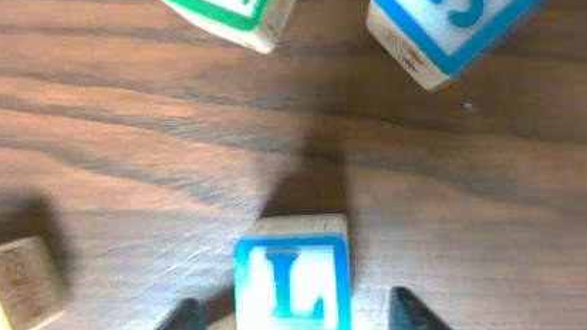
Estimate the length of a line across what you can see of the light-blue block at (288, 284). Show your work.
Actual span ~ 3.1 cm
Edge pixels: (235, 287), (350, 281)
Span in pixels = sqrt((350 - 235)**2 + (287 - 281)**2) = 115 px
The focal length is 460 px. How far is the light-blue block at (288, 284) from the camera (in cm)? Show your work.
Depth = focal length * actual span / span in pixels = 460 * 3.1 / 115 = 12.4 cm
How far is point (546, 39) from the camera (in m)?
0.140
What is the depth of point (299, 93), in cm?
15.0
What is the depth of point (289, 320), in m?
0.123
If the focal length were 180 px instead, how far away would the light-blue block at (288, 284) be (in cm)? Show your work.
Depth = focal length * actual span / span in pixels = 180 * 3.1 / 115 = 4.9 cm
